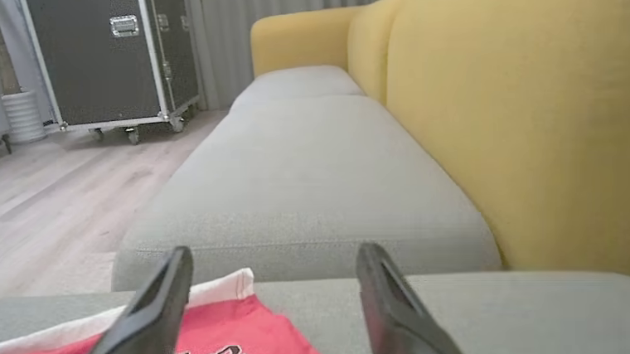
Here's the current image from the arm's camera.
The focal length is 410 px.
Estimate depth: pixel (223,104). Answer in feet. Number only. 11.8
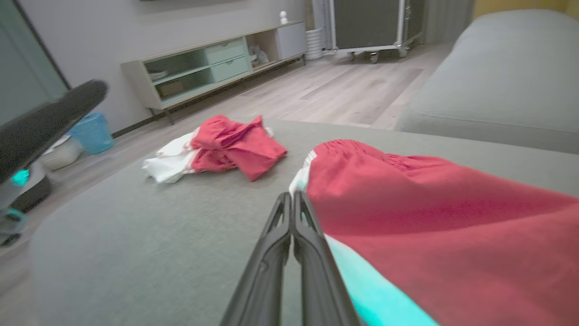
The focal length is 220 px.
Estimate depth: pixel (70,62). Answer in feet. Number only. 4.8
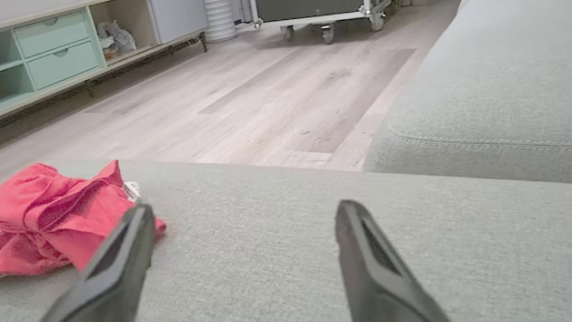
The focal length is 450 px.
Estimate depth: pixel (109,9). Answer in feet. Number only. 8.8
